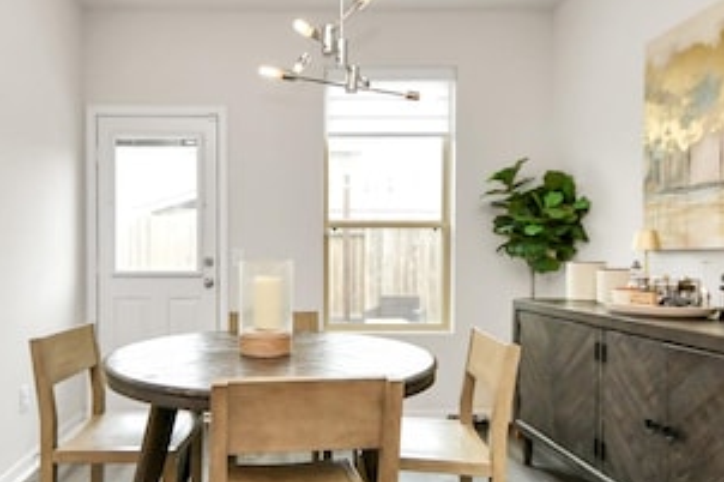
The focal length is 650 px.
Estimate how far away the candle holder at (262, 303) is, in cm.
218.4
